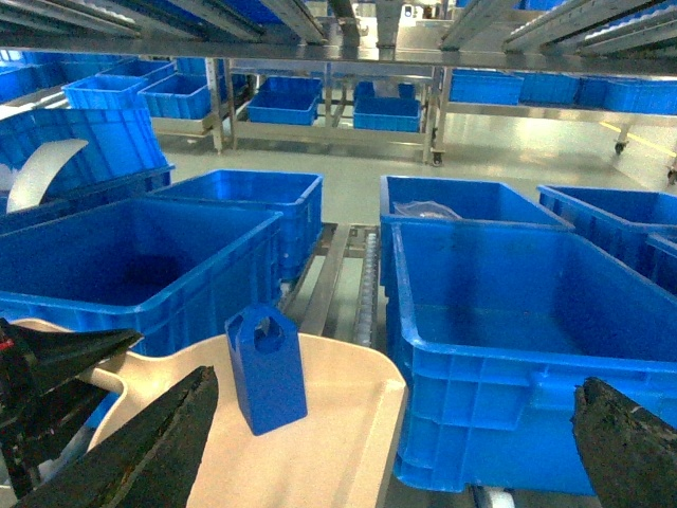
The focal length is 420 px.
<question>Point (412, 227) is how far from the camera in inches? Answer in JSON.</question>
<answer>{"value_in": 29.0}</answer>
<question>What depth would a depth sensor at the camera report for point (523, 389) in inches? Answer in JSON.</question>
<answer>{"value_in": 13.9}</answer>
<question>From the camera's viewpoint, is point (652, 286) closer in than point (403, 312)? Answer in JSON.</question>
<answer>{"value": false}</answer>
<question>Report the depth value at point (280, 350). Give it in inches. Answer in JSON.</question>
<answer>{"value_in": 11.5}</answer>
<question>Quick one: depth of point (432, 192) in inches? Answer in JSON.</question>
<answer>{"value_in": 45.2}</answer>
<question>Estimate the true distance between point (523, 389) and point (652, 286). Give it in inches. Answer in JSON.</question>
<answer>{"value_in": 10.9}</answer>
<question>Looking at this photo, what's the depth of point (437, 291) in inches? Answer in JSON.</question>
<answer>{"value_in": 30.5}</answer>
